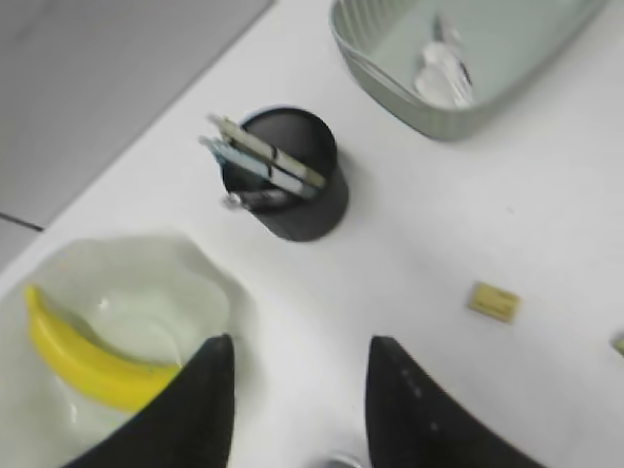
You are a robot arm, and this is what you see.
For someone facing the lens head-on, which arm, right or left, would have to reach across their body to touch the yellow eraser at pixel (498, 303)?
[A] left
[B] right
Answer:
B
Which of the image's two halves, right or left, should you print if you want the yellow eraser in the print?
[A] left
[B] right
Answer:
B
